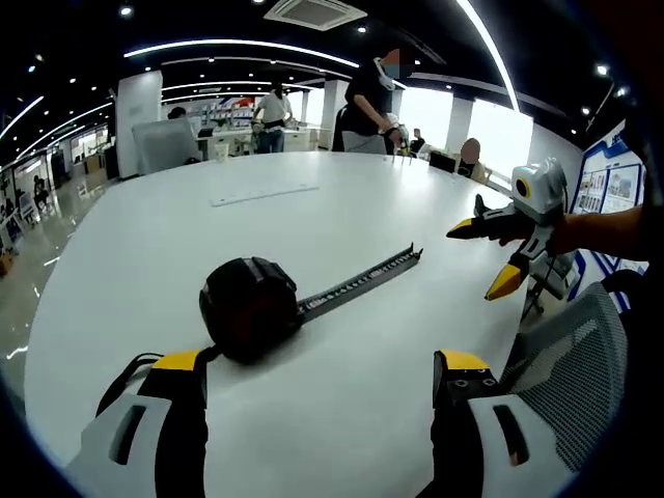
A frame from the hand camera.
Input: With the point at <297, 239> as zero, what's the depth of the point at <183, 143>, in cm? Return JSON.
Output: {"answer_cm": 56.8}
